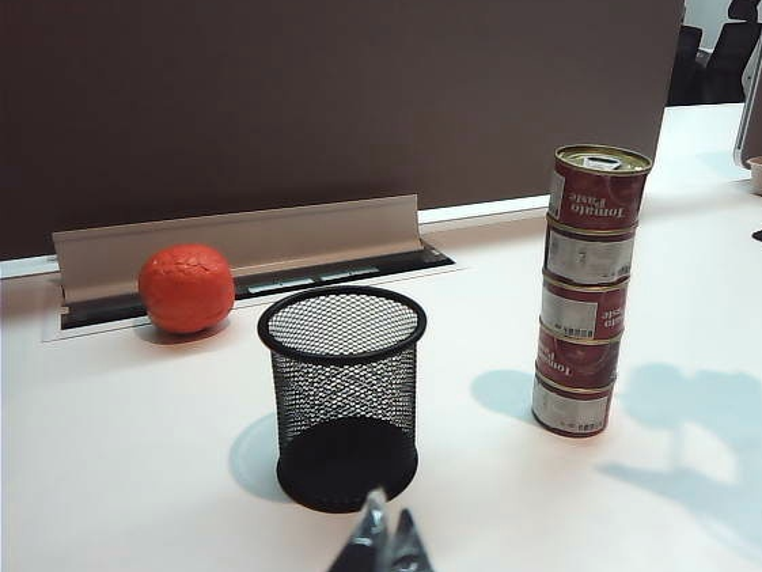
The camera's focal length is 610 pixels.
Input: Tool tip moves 20 inches along its heading. Still short of the orange ball afterwards?
(A) No
(B) Yes
Output: A
Input: Quick one: lateral offset from the jaws to the orange ball?
(A) 7.7 inches left
(B) 7.7 inches right
Output: A
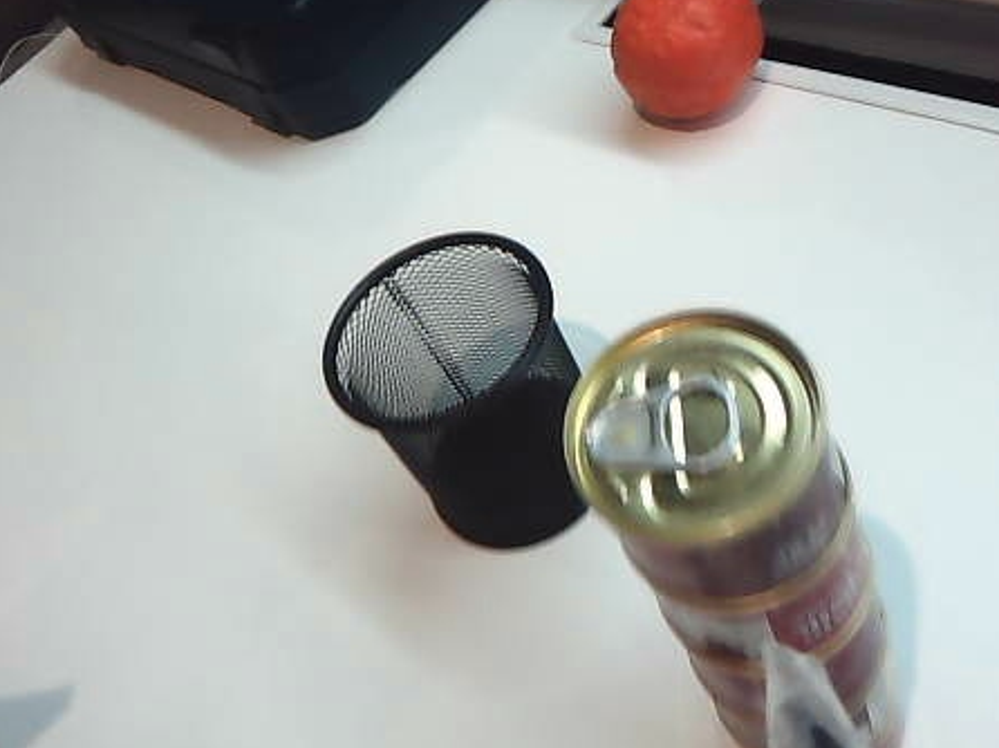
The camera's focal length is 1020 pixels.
Input: Tool tip moves 12 inches along its heading. Still short of the orange ball afterwards?
(A) No
(B) Yes
Output: B
Input: Quick one: lateral offset from the jaws to the orange ball?
(A) 4.1 inches right
(B) 4.1 inches left
Output: A
